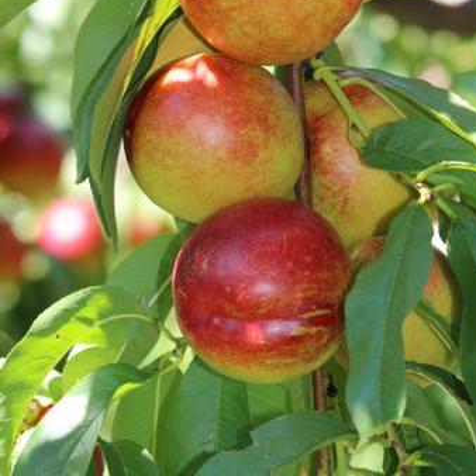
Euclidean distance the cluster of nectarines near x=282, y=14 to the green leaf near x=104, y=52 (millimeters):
83
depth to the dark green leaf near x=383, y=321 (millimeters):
625
